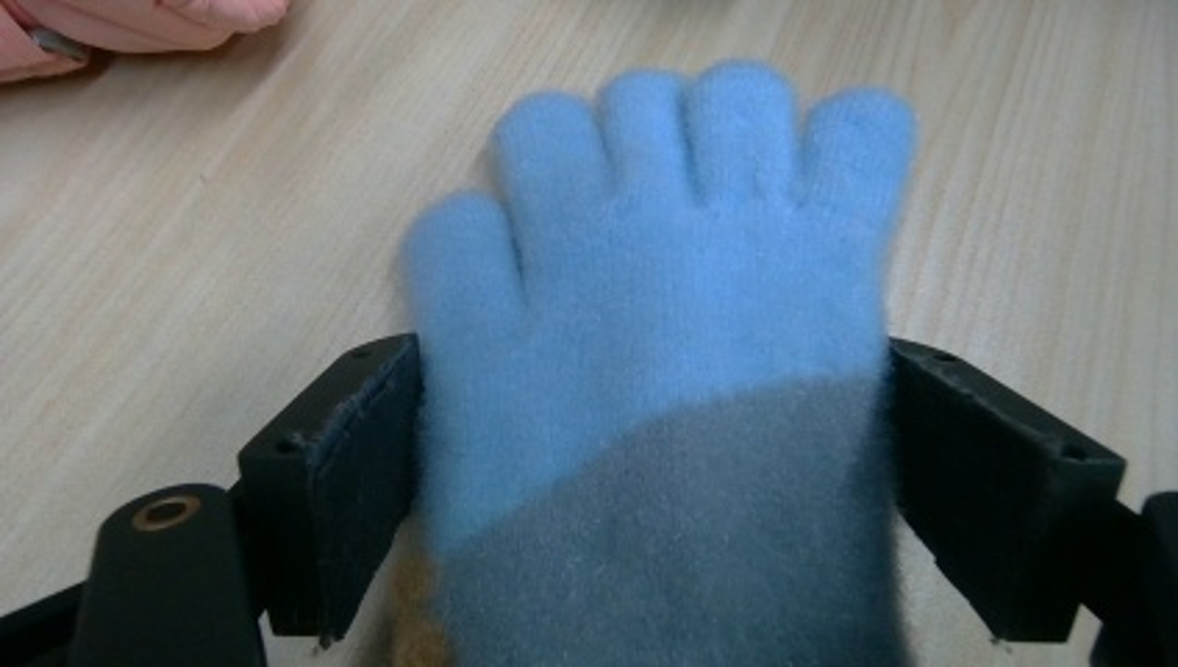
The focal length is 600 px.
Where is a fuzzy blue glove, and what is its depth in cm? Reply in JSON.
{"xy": [648, 304], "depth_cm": 9.1}
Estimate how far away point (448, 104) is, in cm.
12.9
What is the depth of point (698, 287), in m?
0.092
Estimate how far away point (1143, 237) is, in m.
0.131
